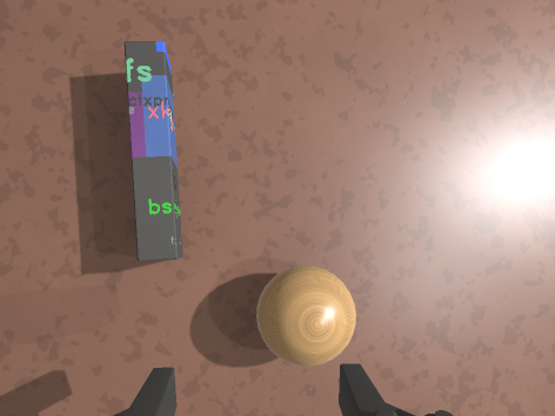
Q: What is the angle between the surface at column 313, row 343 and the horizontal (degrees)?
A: 22°
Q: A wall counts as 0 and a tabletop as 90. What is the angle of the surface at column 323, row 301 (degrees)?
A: 65°
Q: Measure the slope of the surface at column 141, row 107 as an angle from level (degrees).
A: 0°
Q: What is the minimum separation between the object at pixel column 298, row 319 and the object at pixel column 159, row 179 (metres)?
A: 0.051 meters
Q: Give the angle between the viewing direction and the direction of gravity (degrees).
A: 10°
